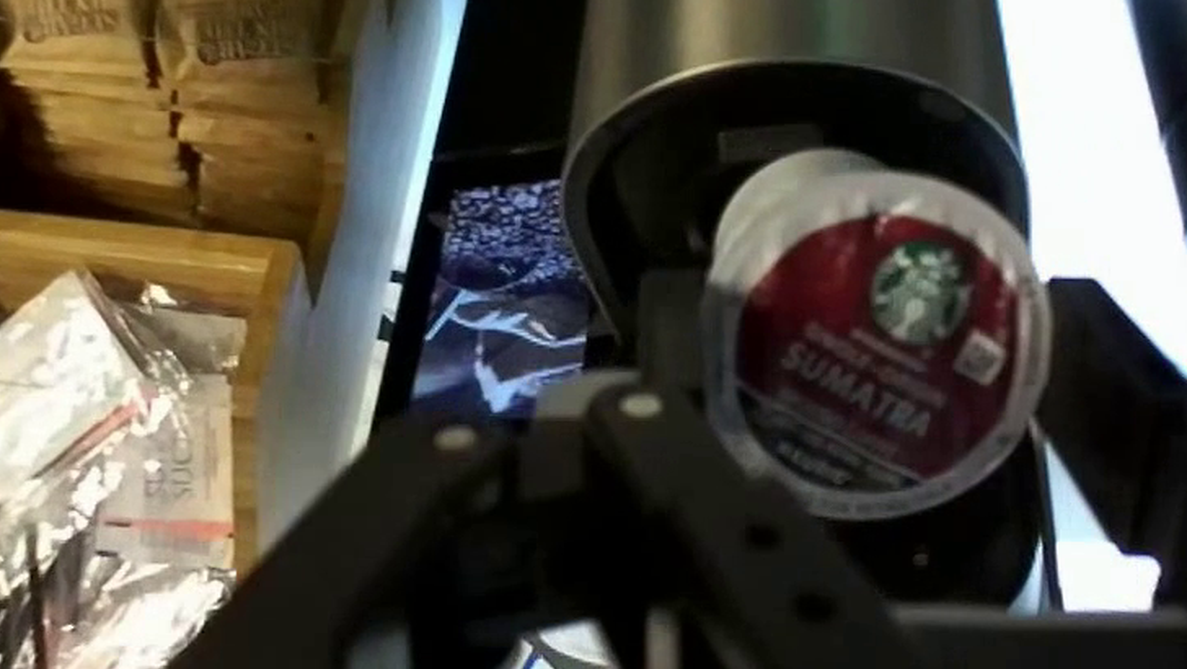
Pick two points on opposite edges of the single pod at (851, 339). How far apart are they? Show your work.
Real size ≈ 4.5 cm
Edges: (702, 296), (1039, 395)
Size in pixels = √((1039 - 702)² + (395 - 296)²) = 351 px
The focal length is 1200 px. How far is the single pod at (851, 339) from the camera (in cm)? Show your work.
Distance from the camera = focal length × real size / size in pixels = 1200 × 4.5 / 351 = 15.4 cm
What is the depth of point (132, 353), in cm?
35.7
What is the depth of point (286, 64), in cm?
43.4
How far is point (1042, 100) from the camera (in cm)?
66.9
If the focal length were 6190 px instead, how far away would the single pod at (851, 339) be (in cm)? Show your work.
Distance from the camera = focal length × real size / size in pixels = 6190 × 4.5 / 351 = 79.4 cm
